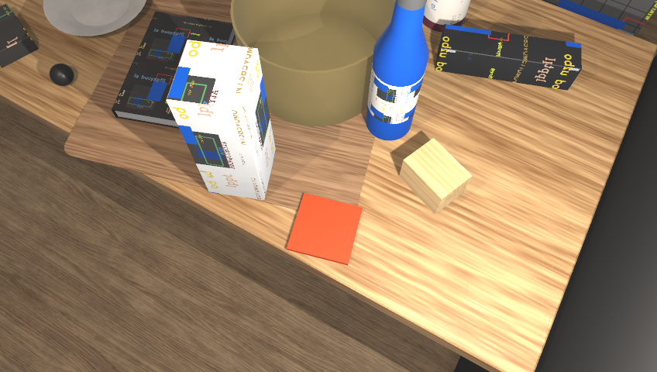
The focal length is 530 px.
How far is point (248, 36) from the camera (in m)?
0.722
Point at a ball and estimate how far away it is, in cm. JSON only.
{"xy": [61, 74], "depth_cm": 70.6}
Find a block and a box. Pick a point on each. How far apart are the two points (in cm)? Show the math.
Block: pixel (434, 175), depth ≈ 62.0 cm
Box: pixel (225, 117), depth ≈ 49.3 cm
Gap across the image ≈ 22.4 cm
Depth gap = 62.0 - 49.3 = 12.7 cm
Total distance = √(gap across the image² + depth gap²) = √(22.4² + 12.7²) = 25.7 cm
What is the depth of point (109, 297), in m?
1.229
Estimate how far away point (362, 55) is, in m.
0.746
